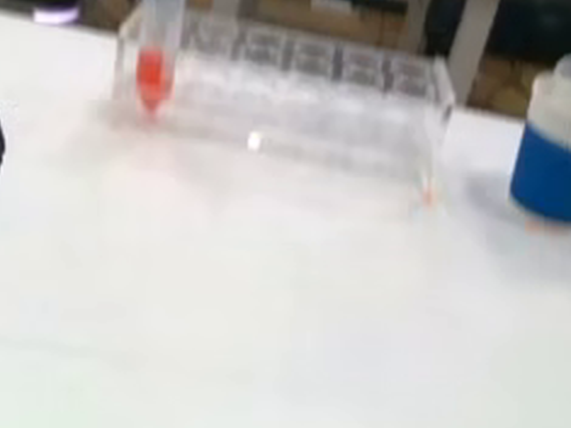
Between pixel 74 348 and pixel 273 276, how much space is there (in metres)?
0.128

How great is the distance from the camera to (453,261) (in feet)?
1.685

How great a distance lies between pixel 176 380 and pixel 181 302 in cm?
5.7

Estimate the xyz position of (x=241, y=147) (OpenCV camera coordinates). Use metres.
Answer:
(-0.033, -0.050, 0.585)

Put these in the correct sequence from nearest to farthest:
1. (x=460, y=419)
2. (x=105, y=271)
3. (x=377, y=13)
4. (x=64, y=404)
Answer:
(x=64, y=404) → (x=460, y=419) → (x=105, y=271) → (x=377, y=13)

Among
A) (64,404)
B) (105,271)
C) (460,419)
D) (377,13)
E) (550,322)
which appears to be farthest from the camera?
(377,13)

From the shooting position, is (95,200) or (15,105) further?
(15,105)

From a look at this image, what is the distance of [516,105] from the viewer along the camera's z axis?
279.8cm

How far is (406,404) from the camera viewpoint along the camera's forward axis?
40.0 centimetres

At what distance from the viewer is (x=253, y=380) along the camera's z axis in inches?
15.44

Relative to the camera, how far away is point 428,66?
1.959ft

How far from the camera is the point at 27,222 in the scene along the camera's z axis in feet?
1.505

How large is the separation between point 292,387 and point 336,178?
0.214 metres

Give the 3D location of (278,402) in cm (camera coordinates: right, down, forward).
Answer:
(-0.4, 8.9, 38.3)

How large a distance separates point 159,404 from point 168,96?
27.0 centimetres

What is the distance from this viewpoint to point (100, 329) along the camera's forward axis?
1.308 feet

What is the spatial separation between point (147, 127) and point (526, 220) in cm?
28.4

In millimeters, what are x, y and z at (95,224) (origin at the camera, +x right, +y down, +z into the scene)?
(-114, 6, 470)

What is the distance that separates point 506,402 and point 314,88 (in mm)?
257

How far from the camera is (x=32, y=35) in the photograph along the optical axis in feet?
2.229

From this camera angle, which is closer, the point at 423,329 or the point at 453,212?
the point at 423,329

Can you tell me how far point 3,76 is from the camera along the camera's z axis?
60.8 centimetres

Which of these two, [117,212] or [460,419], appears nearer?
[460,419]
